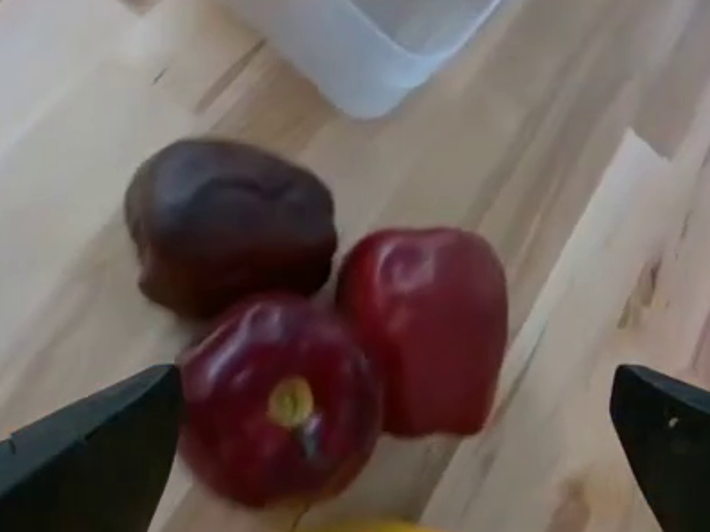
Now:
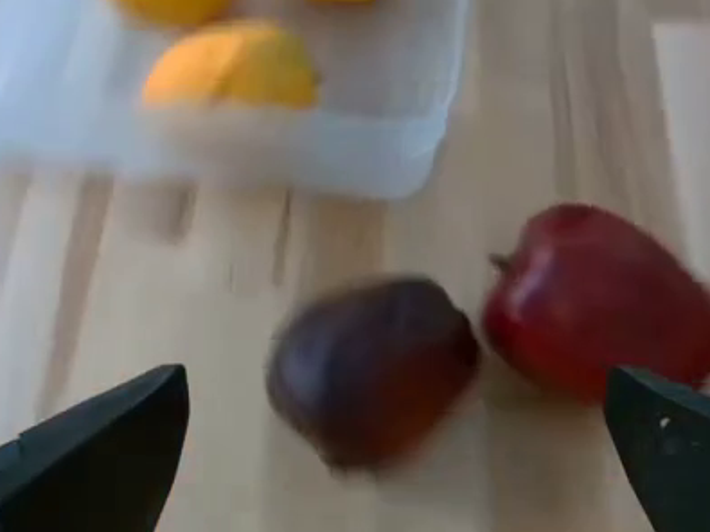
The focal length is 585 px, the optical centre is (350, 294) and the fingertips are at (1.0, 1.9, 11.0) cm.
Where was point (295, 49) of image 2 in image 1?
out of view
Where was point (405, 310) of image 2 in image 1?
[295, 196]
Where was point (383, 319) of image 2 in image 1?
[272, 191]
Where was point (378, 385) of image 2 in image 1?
[231, 239]
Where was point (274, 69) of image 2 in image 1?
out of view
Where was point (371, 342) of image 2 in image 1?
[249, 201]
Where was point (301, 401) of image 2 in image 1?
[156, 210]
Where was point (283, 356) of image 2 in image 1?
[166, 163]
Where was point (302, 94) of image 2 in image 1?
out of view
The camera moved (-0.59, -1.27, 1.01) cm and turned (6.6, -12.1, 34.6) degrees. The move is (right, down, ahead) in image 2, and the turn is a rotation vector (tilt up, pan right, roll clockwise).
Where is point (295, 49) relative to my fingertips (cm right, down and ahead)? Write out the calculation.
Same point in image 1: out of view, so can't triangulate
Estimated depth ≈ 25.1 cm
Right of the camera = (x − centre x) × depth / focal length = (295 − 350) × 25.1 / 585 = -2.4 cm
Down from the camera = (y − centre y) × depth / focal length = (49 − 294) × 25.1 / 585 = -10.5 cm
From the fingertips = (right, down, depth) − fingertips = (-2.4, -10.5, 25.1) − (1.0, 1.9, 11.0) = (-3.4, -12.4, 14.1) cm
Between the fingers? no
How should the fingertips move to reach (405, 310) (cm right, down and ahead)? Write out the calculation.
Same point in image 1: (295, 196)
Lens distortion: small
With the camera's turn undone = (295, 196) rotated by (-6.6, 12.1, -34.6) degrees = (386, 273)
Parallax in y = 273 − 310 = -37 px
Pixels from centre = 273 − 294 = -21 px
Depth = (focal length × move down − pixels from centre × move ahead) / parallax = (585 × (-1.27) − (-21) × 1.01) / (-37) = (-742.95 − (-21.21)) / (-37) = -721.74 / (-37) = 19.5 cm
Right of the camera = (x − centre x) × depth / focal length = (405 − 350) × 19.5 / 585 = 1.8 cm
Down from the camera = (y − centre y) × depth / focal length = (310 − 294) × 19.5 / 585 = 0.5 cm
From the fingertips = (right, down, depth) − fingertips = (1.8, 0.5, 19.5) − (1.0, 1.9, 11.0) = (0.8, -1.4, 8.5) cm
Between the fingers? no
